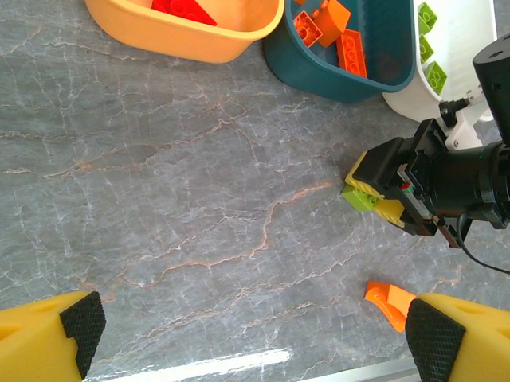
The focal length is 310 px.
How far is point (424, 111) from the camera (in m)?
0.373
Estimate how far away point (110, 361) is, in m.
0.227
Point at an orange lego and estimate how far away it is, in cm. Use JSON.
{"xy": [308, 32], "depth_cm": 32.9}
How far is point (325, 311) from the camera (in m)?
0.314
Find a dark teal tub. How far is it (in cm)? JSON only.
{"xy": [385, 21], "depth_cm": 37.6}
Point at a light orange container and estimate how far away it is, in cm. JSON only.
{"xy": [245, 21], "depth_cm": 31.6}
